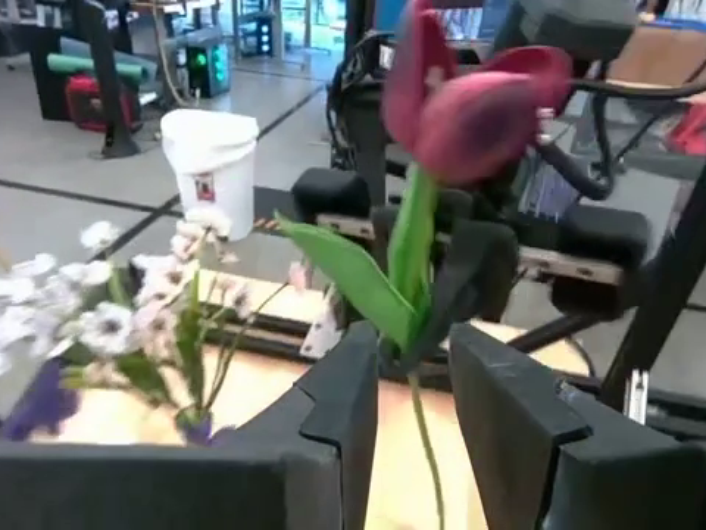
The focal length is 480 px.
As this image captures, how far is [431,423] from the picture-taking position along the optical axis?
25.58 inches

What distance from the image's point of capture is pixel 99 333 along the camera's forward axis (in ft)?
1.064

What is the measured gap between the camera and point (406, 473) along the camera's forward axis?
0.582 m

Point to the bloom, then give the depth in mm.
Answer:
(471, 100), 175 mm

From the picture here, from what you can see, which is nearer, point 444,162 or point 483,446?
point 483,446

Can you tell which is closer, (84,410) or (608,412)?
(608,412)

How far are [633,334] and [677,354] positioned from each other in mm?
1951

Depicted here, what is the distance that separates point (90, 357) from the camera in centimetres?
33.7

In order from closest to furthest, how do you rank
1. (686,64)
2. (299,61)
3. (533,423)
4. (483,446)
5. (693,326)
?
1. (533,423)
2. (483,446)
3. (686,64)
4. (693,326)
5. (299,61)

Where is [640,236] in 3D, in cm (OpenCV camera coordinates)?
(13.5, -1.3, 21.7)

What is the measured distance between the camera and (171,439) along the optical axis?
602mm

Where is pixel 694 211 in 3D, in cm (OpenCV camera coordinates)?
(36.4, -5.7, 49.0)

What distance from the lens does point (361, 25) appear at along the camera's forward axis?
0.969 metres

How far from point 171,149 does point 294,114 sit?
256.6 cm

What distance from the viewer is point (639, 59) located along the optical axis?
6.689ft

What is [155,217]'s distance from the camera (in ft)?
9.462

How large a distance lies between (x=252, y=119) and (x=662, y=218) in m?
2.030

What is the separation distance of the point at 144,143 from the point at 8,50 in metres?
3.100
